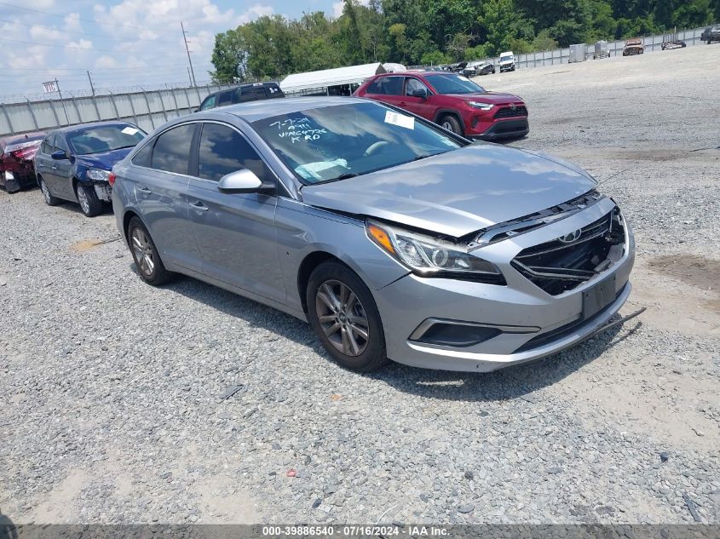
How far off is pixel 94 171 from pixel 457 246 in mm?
9474

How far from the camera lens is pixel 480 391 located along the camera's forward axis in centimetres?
379

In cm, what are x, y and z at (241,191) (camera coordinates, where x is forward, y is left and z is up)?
(439, 84, 56)

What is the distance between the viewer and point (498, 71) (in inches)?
2675

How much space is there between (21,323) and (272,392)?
3581mm

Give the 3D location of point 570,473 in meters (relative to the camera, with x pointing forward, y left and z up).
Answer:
(2.98, -1.02, -0.99)

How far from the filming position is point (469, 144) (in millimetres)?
5320

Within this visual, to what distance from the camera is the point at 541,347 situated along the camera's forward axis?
3533 millimetres

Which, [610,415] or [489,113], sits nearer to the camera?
[610,415]

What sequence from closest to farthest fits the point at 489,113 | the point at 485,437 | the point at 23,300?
the point at 485,437
the point at 23,300
the point at 489,113

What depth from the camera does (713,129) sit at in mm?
11711

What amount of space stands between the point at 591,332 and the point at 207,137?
3.53 meters

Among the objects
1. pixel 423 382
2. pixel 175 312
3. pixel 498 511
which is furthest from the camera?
pixel 175 312

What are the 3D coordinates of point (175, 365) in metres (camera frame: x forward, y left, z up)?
(4.76, 1.42, -0.74)

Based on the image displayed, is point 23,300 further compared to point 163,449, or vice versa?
point 23,300

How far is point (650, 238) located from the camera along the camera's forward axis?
242 inches

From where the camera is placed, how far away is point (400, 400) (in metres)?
3.80

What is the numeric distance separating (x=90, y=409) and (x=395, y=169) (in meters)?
2.76

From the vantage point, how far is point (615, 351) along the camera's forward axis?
4.04 m

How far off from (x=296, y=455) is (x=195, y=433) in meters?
0.76

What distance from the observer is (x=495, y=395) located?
12.2ft

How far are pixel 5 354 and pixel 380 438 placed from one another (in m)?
3.90

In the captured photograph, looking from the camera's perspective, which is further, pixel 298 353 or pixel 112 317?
pixel 112 317
